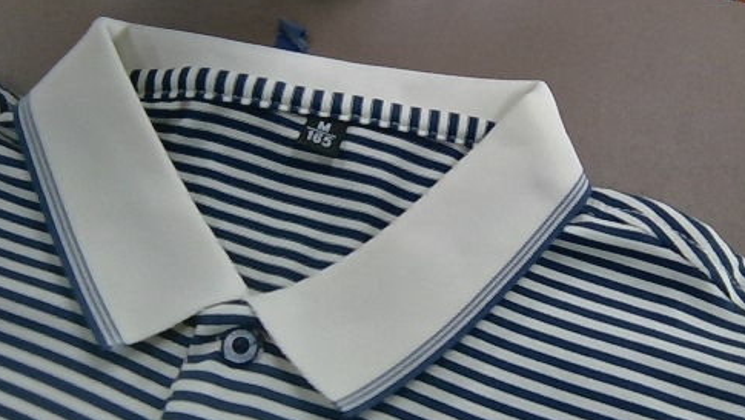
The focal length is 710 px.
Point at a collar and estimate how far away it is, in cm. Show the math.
Location: (360, 325)
Opposite edges: (39, 188), (530, 261)
Size in the image = √((530 - 39)² + (261 - 188)²) = 496 px
True size ≈ 16.0 cm
Depth = focal length · true size / size in the image = 710 · 16.0 / 496 = 22.9 cm
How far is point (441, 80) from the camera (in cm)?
25.7
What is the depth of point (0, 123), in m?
0.238
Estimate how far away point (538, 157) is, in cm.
24.0
